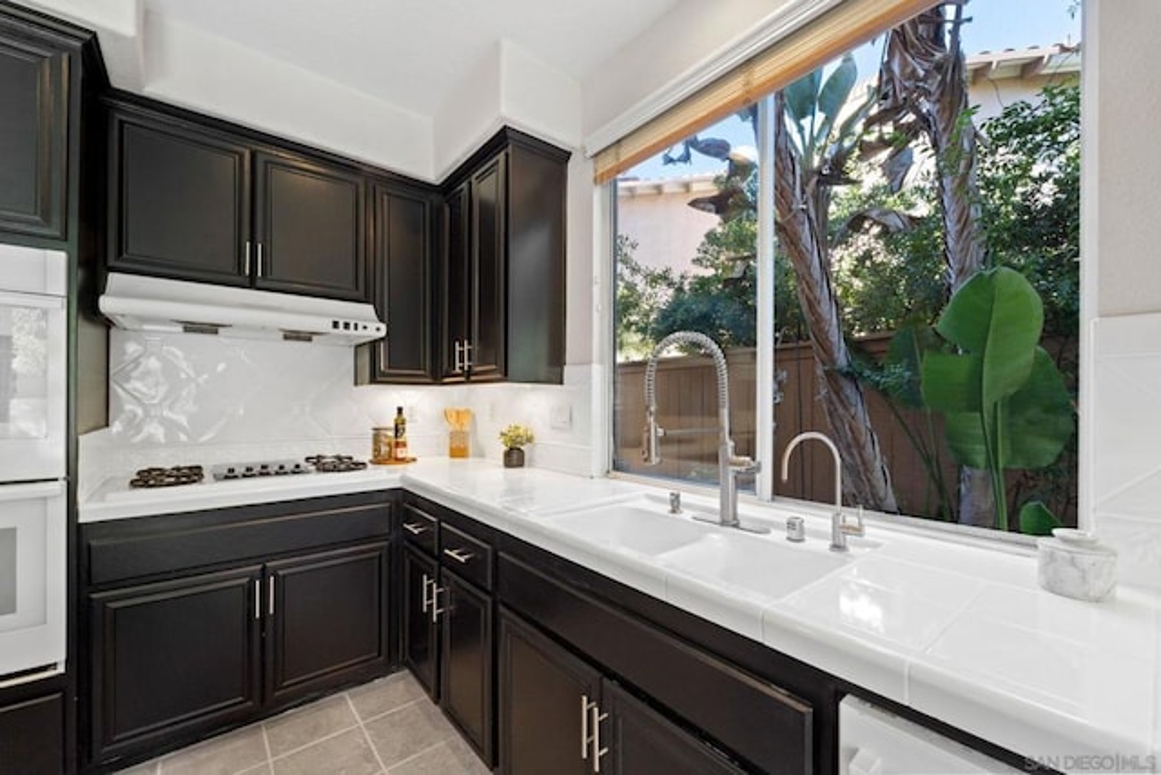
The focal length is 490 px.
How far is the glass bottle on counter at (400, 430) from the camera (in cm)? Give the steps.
Opposite edges: (397, 406), (400, 462)
Actual size ≈ 29.7 cm
Apparent size = √((400 − 397)² + (462 − 406)²) = 56 px
Distance from the camera = focal length × actual size / apparent size = 490 × 29.7 / 56 = 259.9 cm
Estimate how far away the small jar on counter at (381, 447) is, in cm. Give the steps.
Opposite edges: (382, 426), (382, 464)
Actual size ≈ 20.2 cm
Apparent size = 464 − 426 = 38 px
Distance from the camera = focal length × actual size / apparent size = 490 × 20.2 / 38 = 260.5 cm
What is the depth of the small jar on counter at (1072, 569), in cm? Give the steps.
Opposite edges: (1037, 565), (1116, 565)
Actual size ≈ 14.3 cm
Apparent size = 1116 − 1037 = 79 px
Distance from the camera = focal length × actual size / apparent size = 490 × 14.3 / 79 = 88.7 cm
